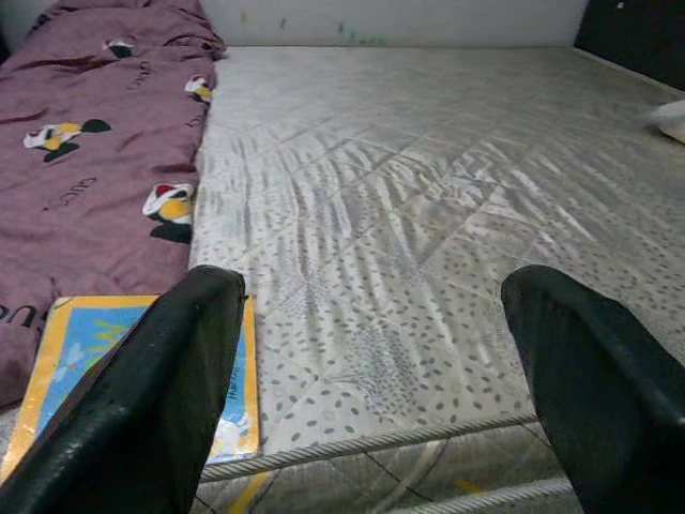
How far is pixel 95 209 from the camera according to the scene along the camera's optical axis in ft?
1.894

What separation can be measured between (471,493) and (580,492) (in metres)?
0.358

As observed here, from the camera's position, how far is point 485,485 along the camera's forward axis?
0.383 m

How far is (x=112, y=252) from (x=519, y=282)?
50.8 centimetres

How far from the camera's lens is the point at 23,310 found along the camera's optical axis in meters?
0.393

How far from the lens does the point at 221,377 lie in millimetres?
90

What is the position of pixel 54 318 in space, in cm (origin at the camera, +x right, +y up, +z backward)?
(-26.3, -6.0, -39.8)

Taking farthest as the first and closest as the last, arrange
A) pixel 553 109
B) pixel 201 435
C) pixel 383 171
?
1. pixel 553 109
2. pixel 383 171
3. pixel 201 435

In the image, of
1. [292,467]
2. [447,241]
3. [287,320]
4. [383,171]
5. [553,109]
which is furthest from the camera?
[553,109]

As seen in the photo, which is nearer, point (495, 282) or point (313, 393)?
point (313, 393)

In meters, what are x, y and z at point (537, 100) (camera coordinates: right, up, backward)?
(0.484, 0.379, -1.089)

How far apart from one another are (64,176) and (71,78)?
1.426ft

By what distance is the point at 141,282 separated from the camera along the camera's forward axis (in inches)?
18.50

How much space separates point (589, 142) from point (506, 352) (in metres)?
0.640

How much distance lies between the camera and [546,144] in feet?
2.845

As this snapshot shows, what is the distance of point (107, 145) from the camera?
28.75 inches

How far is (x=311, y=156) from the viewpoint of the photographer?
771 mm

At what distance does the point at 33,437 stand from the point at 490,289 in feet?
1.503

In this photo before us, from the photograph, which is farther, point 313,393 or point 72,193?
point 72,193

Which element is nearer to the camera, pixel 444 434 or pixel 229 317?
pixel 229 317

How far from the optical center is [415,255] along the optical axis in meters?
0.563

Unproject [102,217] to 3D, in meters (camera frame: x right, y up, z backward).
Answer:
(-0.310, 0.045, -0.562)

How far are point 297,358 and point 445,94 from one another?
34.10 inches
